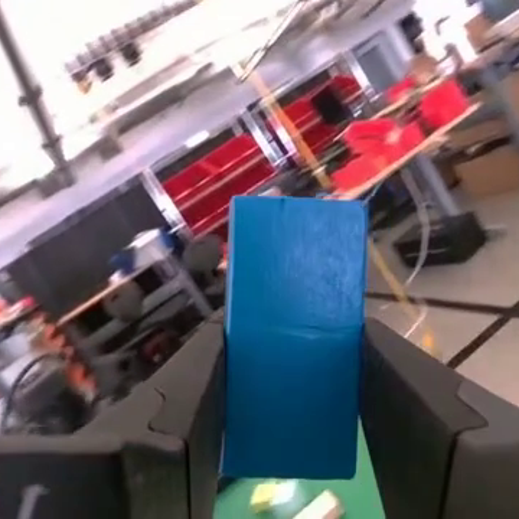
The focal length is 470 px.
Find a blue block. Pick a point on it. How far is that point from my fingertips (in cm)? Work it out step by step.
Where the fingertips would meet: pixel (281, 341), depth ≈ 10.9 cm
Blue block: pixel (296, 346), depth ≈ 9.5 cm
Ahead = object depth − fingertip depth = 9.5 − 10.9 = -1.4 cm
Right of the fingertips ≈ 0.2 cm
Down from the fingertips ≈ -0.1 cm
Total distance = √(ahead² + right² + down²) = √((-1.4)² + 0.2² + (-0.1)²) = 1.4 cm
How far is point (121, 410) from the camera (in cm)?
6.5
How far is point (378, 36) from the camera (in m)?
4.780
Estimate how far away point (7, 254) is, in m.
4.417
